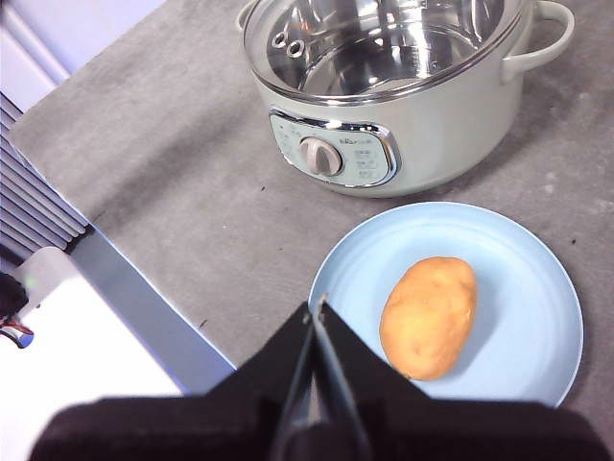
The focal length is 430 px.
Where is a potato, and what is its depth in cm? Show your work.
Position in the image: (429, 318)
Endpoints: (389, 297), (469, 334)
Size in pixels = sqrt((469 - 389)^2 + (334 - 297)^2) = 88 px
Actual size: about 6.0 cm
Depth = focal length * actual size / size in pixels = 430 * 6.0 / 88 = 29.3 cm
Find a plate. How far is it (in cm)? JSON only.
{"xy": [537, 289], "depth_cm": 33.6}
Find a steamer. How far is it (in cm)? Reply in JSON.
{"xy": [451, 134], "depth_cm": 34.5}
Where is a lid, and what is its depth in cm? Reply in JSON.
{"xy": [374, 43], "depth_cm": 46.3}
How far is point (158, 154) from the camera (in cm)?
55.6
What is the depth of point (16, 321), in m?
0.46
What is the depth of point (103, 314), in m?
0.45
